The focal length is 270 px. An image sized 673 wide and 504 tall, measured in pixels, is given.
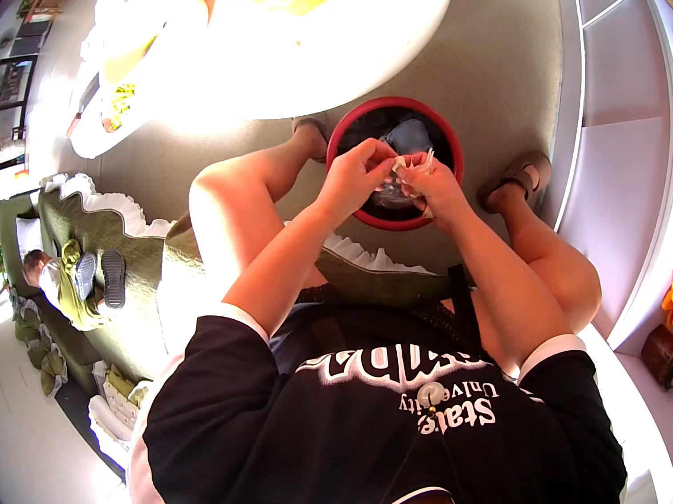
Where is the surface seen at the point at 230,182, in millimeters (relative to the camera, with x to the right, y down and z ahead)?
(-154, -101, 369)

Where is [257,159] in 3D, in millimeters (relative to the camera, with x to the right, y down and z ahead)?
(-133, -155, 427)

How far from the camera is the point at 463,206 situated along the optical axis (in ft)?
1.047

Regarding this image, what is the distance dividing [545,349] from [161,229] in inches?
38.64

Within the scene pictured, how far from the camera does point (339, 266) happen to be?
54.1 cm

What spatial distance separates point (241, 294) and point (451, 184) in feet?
0.993

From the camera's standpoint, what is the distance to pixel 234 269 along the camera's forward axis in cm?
37.1

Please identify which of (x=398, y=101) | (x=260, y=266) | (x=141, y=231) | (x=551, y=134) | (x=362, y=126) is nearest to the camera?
(x=260, y=266)

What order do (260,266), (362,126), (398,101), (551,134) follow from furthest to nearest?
(551,134), (362,126), (398,101), (260,266)

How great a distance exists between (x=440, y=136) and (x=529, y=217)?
243 millimetres

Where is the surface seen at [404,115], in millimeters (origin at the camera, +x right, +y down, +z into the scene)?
(116, -240, 427)

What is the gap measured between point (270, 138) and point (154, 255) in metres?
0.503

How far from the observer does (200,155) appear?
87.5 cm

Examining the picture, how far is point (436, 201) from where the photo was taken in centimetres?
33.0

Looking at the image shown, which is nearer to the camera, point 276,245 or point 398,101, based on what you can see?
point 276,245

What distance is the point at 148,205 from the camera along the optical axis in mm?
1045

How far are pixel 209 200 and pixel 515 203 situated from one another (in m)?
0.588

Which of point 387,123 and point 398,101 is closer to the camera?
point 398,101

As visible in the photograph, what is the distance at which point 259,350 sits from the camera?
10.71 inches

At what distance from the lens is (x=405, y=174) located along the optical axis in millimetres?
349

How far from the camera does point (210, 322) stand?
0.264 metres

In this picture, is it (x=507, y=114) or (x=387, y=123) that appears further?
(x=507, y=114)

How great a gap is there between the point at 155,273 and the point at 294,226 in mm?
521
